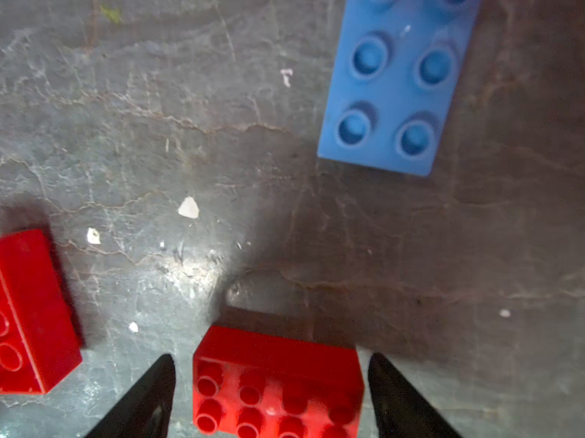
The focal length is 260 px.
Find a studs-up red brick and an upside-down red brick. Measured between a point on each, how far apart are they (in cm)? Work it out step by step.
Studs-up red brick: at (278, 393), depth: about 9.4 cm
Upside-down red brick: at (8, 313), depth: about 10.6 cm
Difference across the image: about 11.3 cm
Depth difference = 10.6 - 9.4 = 1.2 cm
Total distance = sqrt(difference across the image^2 + depth difference^2) = sqrt(11.3^2 + 1.2^2) = 11.4 cm
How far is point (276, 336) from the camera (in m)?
0.112
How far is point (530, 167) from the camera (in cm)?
8.4
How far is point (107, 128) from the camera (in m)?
0.103
